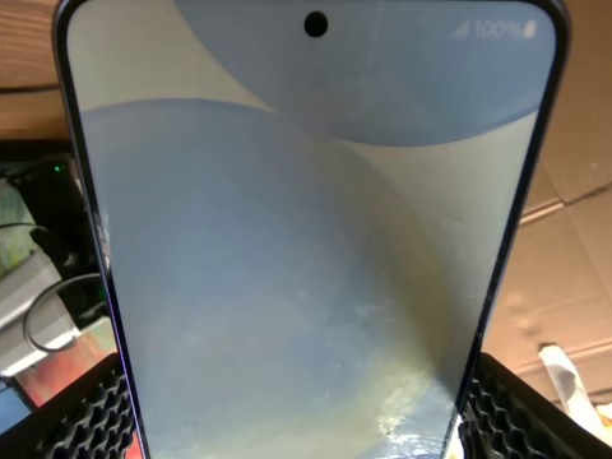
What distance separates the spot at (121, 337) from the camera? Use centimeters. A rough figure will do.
~8 centimeters

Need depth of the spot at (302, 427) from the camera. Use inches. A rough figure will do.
~4 inches

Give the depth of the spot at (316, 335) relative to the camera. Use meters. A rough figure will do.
~0.08 meters

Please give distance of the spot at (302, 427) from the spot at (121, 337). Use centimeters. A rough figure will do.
~5 centimeters

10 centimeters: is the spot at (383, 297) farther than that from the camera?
no

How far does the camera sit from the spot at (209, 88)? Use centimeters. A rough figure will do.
~6 centimeters

